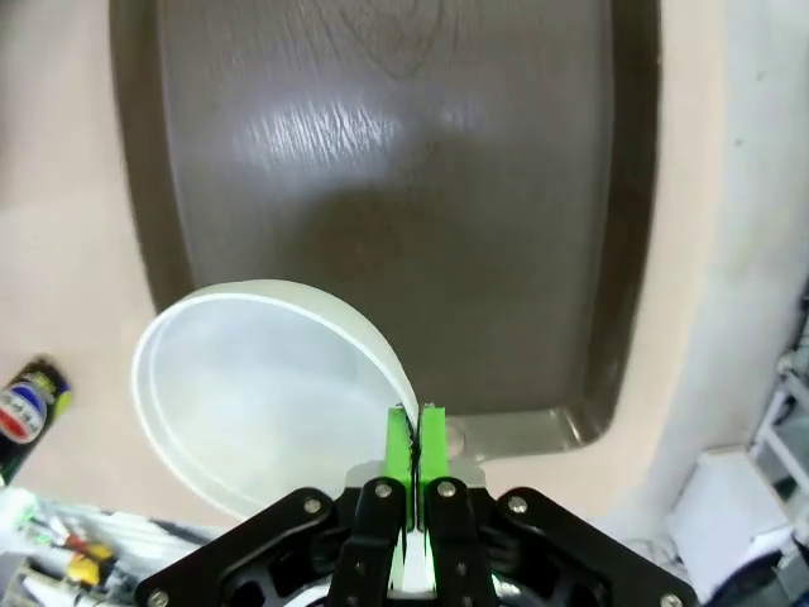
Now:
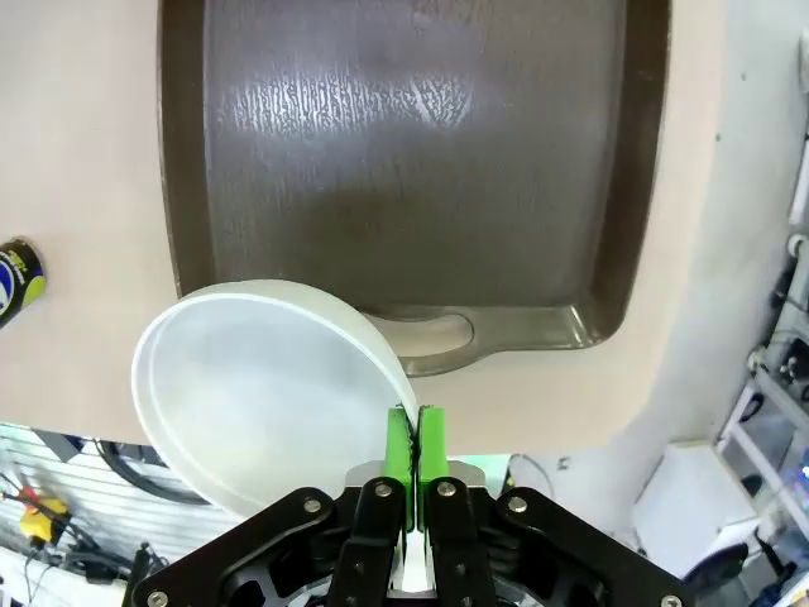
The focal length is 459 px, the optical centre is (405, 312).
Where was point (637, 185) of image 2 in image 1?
[622, 296]
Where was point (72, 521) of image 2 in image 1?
[117, 565]
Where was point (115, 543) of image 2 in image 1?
hidden
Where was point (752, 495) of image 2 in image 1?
[785, 500]
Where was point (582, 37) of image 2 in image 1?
[560, 146]
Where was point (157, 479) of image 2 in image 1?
[193, 530]
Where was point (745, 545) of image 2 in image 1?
[779, 552]
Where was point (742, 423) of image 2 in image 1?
[775, 426]
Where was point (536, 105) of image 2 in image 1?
[514, 227]
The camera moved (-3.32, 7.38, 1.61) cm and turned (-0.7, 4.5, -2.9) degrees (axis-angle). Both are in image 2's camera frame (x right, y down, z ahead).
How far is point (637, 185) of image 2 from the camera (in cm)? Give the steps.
Same point in image 1: (622, 296)
Lens distortion: too large to triangulate
Depth by eye ≈ 25.8 cm
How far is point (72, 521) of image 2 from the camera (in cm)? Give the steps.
Same point in image 1: (117, 565)
Lens distortion: too large to triangulate
Depth by eye ≈ 62.2 cm
